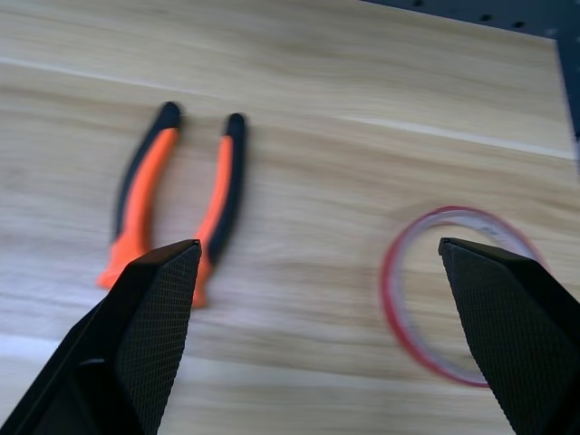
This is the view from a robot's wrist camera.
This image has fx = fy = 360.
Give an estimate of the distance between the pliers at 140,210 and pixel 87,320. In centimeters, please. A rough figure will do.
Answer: 10 cm
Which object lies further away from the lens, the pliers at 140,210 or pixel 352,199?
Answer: pixel 352,199
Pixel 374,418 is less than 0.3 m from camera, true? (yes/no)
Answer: yes
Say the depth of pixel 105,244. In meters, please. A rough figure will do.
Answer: 0.17 m
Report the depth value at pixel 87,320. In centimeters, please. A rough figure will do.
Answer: 6 cm
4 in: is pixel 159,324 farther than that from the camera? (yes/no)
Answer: no
